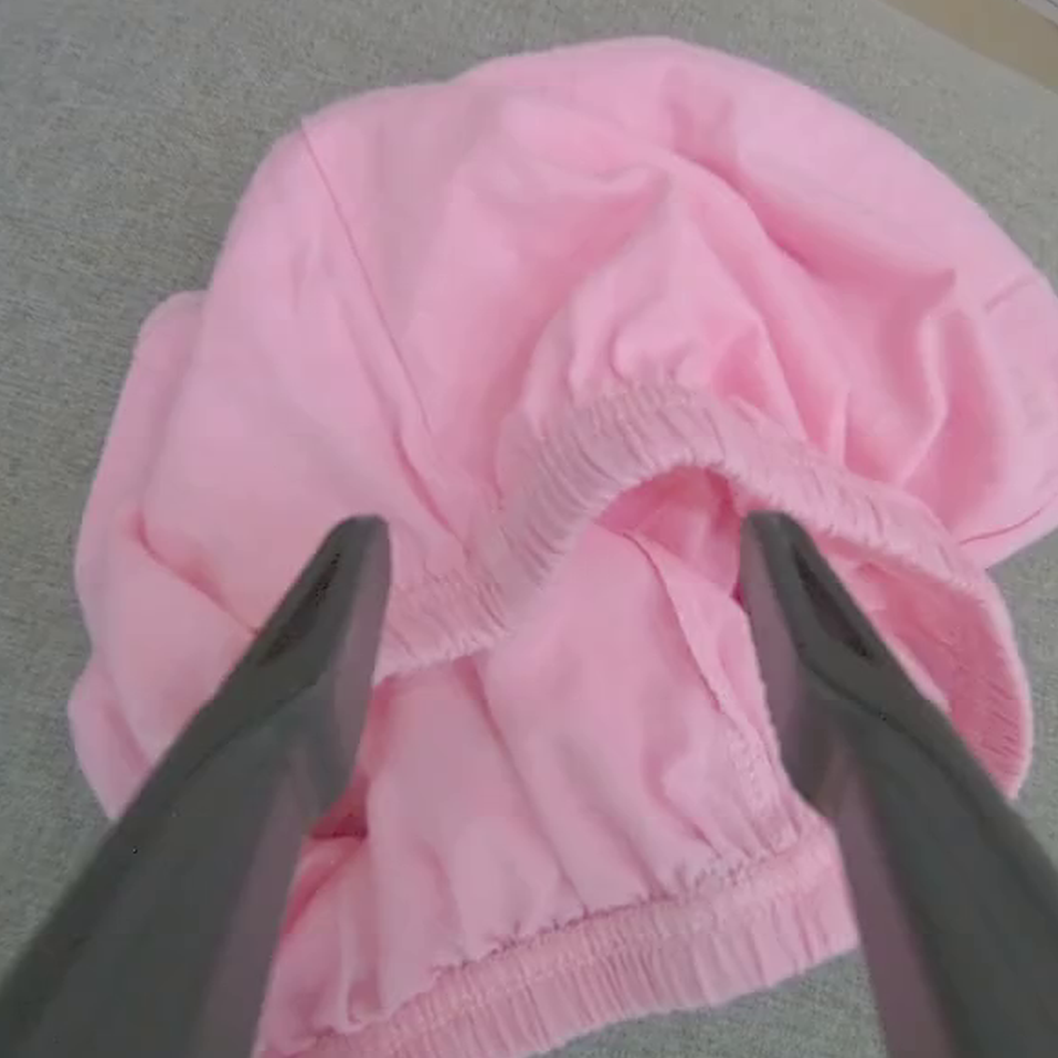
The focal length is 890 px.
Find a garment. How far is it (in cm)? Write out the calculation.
Position in the image: (613, 306)
Edges: (411, 89), (768, 983)
Size in pixels = √((768 - 411)² + (983 - 89)²) = 963 px
Physical size ≈ 17.7 cm
Depth = focal length × physical size / size in pixels = 890 × 17.7 / 963 = 16.4 cm
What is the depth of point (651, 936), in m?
0.149
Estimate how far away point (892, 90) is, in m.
0.264
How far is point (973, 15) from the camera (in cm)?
74.7
